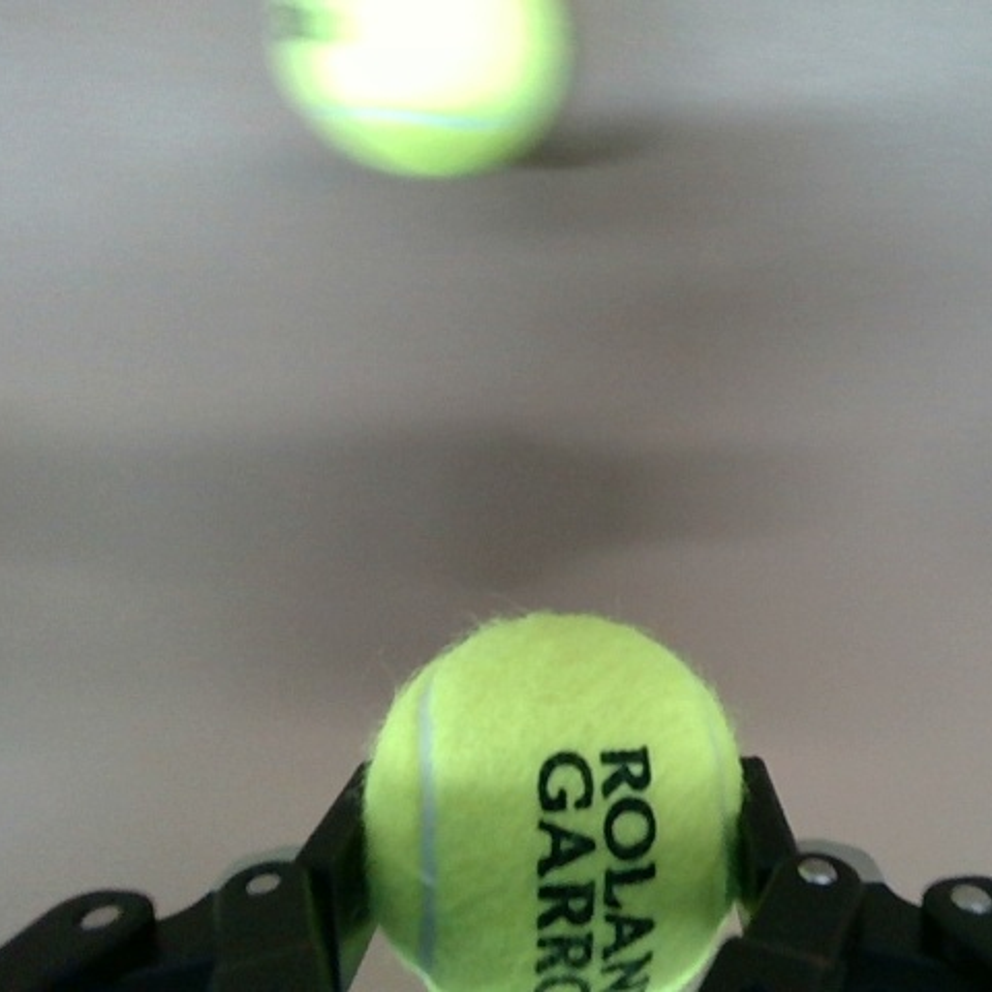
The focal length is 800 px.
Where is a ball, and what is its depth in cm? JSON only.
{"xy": [556, 773], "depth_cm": 12.5}
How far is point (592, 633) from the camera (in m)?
0.146
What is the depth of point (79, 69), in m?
0.266
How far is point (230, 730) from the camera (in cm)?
39.7
